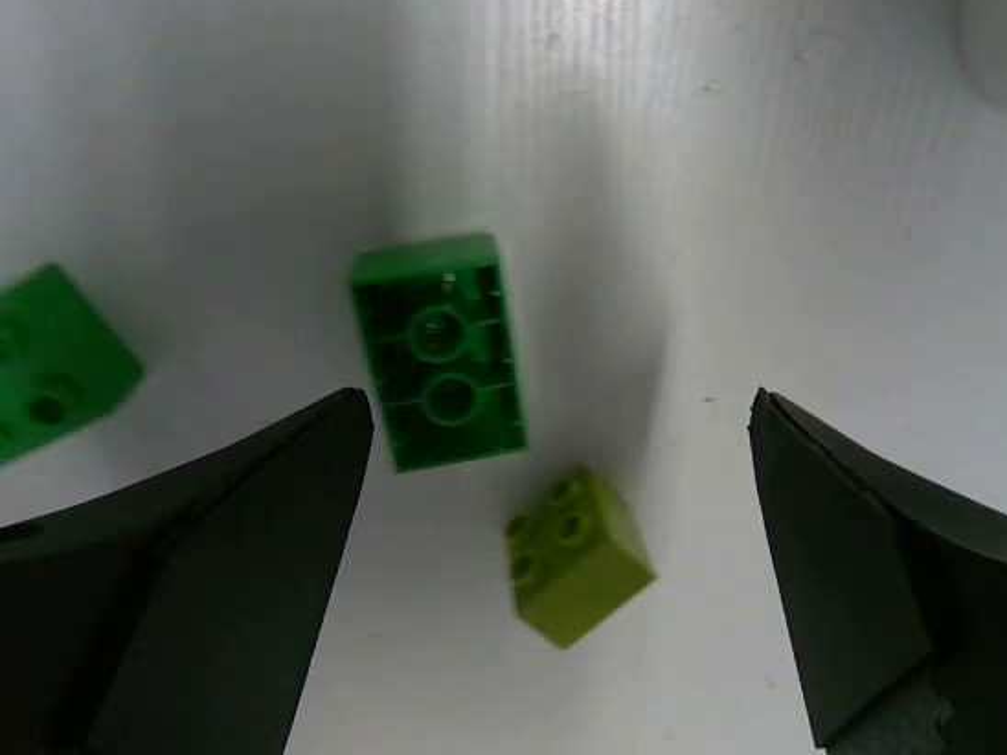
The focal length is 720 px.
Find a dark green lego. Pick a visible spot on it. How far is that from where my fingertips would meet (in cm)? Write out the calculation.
Where the fingertips would meet: at (557, 405), depth ≈ 14.9 cm
Dark green lego: at (67, 370), depth ≈ 14.6 cm
Forward = object depth - fingertip depth = 14.6 - 14.9 = -0.3 cm
Right of the fingertips ≈ -10.1 cm
Down from the fingertips ≈ -0.7 cm
Total distance = √(forward² + right² + down²) = √((-0.3)² + (-10.1)² + (-0.7)²) = 10.1 cm
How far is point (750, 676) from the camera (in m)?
0.244
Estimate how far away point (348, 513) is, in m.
0.134
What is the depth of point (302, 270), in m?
0.165
